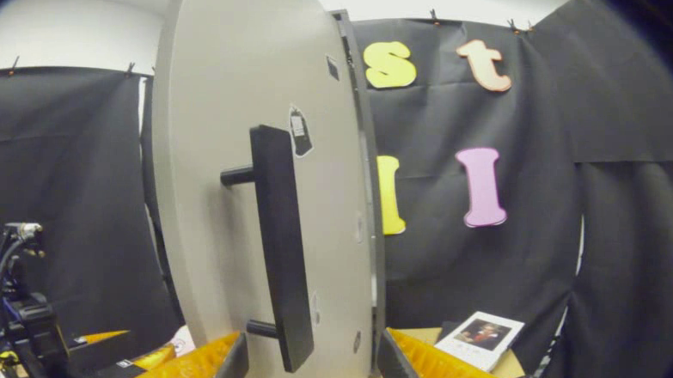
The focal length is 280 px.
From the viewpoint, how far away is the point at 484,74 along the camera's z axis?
864 millimetres

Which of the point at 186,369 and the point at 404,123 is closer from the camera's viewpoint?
the point at 186,369

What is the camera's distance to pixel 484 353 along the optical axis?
0.461 metres

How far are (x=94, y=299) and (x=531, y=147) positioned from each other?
1.646 metres

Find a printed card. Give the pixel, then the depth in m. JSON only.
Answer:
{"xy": [483, 335], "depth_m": 0.538}

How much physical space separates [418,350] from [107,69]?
130.1 cm

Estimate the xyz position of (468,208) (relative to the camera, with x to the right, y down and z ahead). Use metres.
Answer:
(0.448, 0.058, 0.862)

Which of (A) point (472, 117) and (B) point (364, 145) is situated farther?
(A) point (472, 117)

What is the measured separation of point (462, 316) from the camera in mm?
831

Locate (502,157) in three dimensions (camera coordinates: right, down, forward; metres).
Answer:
(0.582, -0.147, 0.841)

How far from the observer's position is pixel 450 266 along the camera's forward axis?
85.9 centimetres

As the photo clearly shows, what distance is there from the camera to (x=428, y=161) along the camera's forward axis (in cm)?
90.6

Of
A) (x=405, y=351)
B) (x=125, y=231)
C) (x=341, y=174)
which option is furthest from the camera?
(x=125, y=231)

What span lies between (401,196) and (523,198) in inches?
17.74

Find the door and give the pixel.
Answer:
(234,173)

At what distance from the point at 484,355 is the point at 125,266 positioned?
1.139 metres

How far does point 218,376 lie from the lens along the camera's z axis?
80mm

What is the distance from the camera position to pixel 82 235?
60.6 cm

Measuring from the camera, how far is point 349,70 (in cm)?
46.1
